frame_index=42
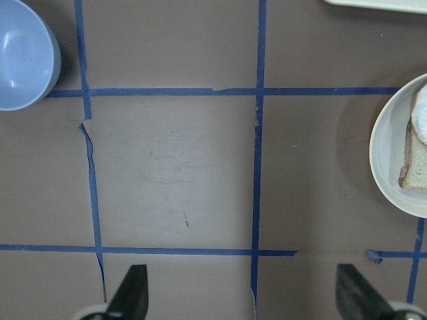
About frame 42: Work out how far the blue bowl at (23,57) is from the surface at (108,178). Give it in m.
Approx. 0.197 metres
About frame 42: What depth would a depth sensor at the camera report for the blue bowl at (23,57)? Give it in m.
Approx. 0.414 metres
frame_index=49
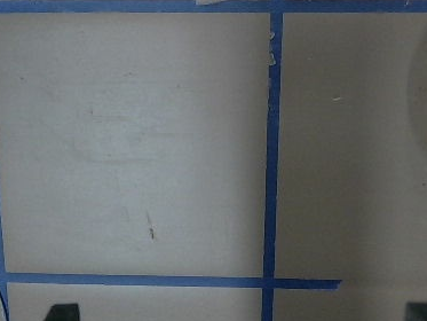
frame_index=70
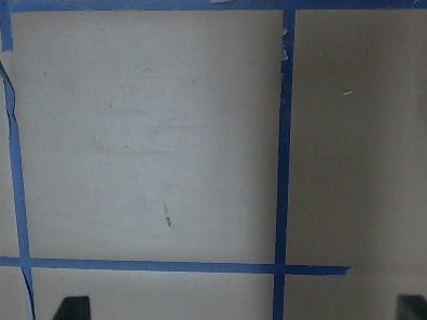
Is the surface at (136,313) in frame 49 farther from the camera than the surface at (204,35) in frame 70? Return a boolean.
True
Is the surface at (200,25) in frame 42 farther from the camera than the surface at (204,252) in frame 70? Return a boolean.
False
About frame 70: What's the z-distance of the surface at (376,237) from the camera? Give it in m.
Approx. 0.458 metres
